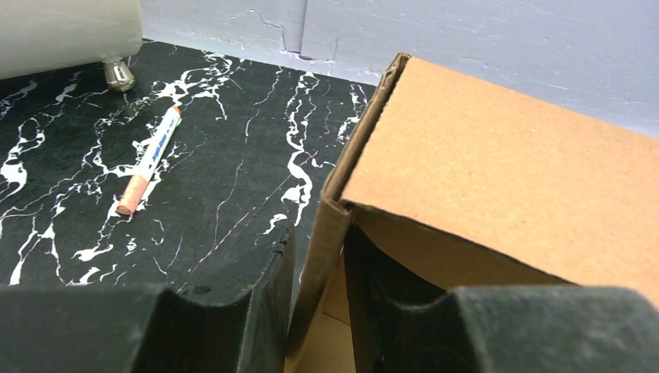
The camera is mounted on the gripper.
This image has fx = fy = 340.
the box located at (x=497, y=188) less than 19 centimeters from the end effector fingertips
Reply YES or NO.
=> YES.
